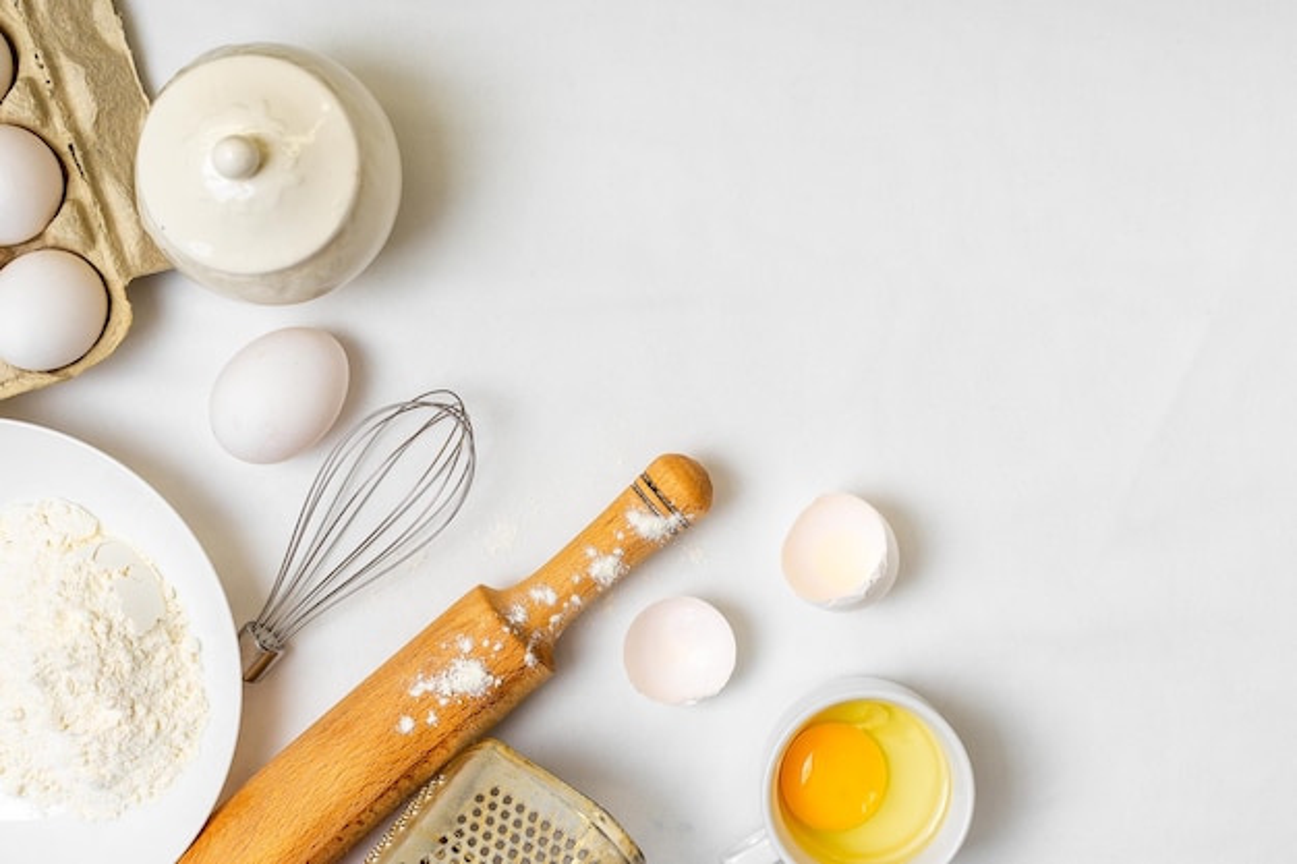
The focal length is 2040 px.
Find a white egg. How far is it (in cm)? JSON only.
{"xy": [278, 394], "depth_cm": 73.0}
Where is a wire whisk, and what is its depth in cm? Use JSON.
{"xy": [365, 514], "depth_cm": 77.6}
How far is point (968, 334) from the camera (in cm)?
78.0
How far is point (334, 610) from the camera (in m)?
0.777
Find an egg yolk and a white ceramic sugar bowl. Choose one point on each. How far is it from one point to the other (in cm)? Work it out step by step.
Egg yolk: pixel (833, 775), depth ≈ 75.4 cm
White ceramic sugar bowl: pixel (268, 173), depth ≈ 69.0 cm
Gap in the image plane ≈ 29.1 cm
Depth gap = 75.4 − 69.0 = 6.4 cm
Straight-line distance = √(gap in the image plane² + depth gap²) = √(29.1² + 6.4²) = 29.8 cm
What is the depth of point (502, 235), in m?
0.775
